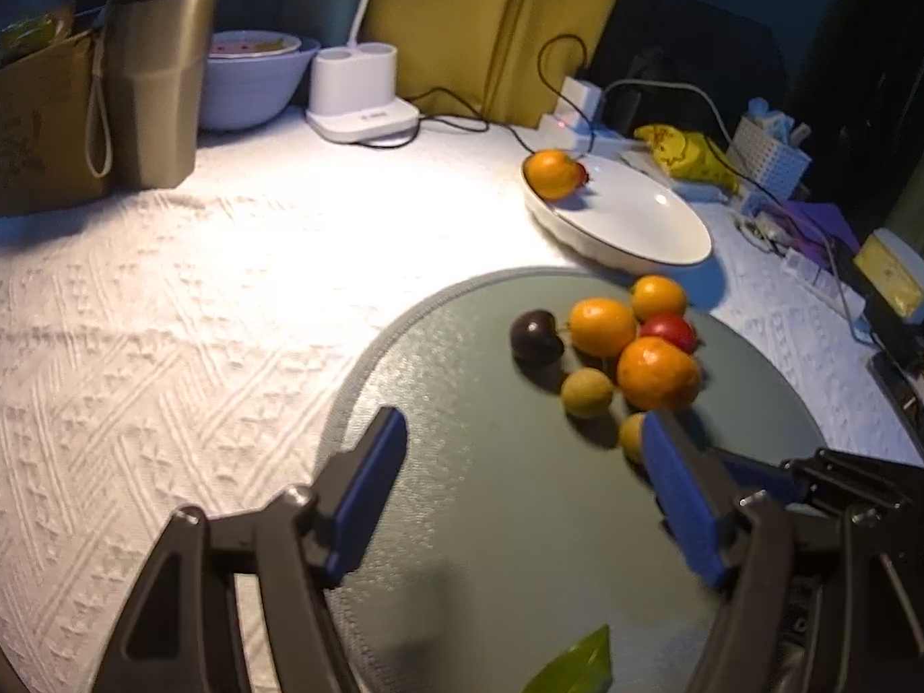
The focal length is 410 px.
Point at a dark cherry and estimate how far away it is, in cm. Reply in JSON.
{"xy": [533, 333], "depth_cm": 19.9}
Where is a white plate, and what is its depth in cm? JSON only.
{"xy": [627, 223], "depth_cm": 35.9}
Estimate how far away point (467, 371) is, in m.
0.199
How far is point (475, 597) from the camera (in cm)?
12.4
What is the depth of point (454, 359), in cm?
20.1
